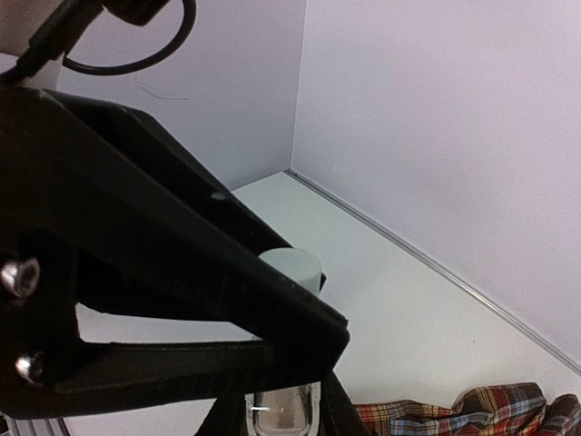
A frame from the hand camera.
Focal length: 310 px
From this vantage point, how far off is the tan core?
I can't spot any tan core.
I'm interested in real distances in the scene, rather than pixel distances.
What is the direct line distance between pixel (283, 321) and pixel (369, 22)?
roughly 27.2 inches
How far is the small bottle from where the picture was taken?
Roughly 2.9 inches from the viewpoint.
